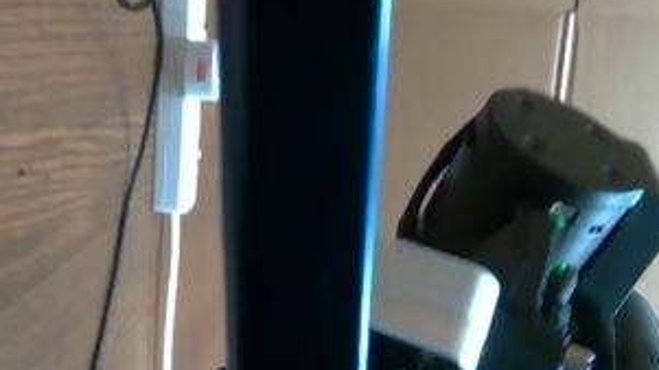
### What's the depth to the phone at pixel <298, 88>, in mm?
Its depth is about 48 mm.

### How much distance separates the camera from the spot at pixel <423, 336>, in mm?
Looks like 150 mm.

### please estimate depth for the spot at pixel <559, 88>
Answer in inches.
Its depth is about 38.2 in.

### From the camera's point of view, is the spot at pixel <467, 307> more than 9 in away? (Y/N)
N

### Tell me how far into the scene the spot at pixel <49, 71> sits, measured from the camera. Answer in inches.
I'd estimate 15.2 in.

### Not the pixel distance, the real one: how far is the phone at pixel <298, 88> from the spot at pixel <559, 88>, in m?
It comes to 0.982 m.

